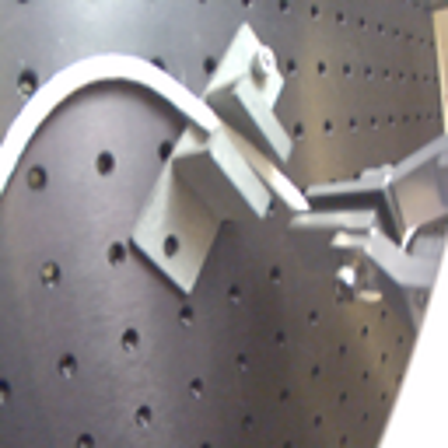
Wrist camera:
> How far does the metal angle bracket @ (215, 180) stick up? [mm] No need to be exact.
28 mm
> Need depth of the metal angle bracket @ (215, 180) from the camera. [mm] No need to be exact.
129 mm
